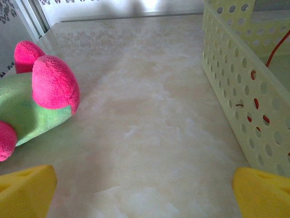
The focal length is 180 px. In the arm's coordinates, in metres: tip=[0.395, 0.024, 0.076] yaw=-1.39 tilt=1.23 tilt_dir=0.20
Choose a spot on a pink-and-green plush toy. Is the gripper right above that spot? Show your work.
Pink-and-green plush toy: pixel (36, 100)
Where the gripper would land: (147, 210)
Error right in the image ≈ -0.093 m
Error up in the image ≈ 0.071 m
Image right, in the arm's axes = (cos(yaw), sin(yaw)) = (cos(-1.39), sin(-1.39)) = (0.180, -0.984)
Image up, in the arm's axes = (-sin(yaw), cos(yaw)) = (0.984, 0.180)
Move = error right × image right + error up × image up = -0.093 × (0.180, -0.984) + 0.071 × (0.984, 0.180) = (0.053, 0.104) m
Goal = tip + move = (0.395, 0.024) + (0.053, 0.104) = (0.448, 0.128) m
Length of the move = √(0.053² + 0.104²) = 0.117 m
Lined up (within 0.02 m)? 0.117 ≥ 0.02, so no
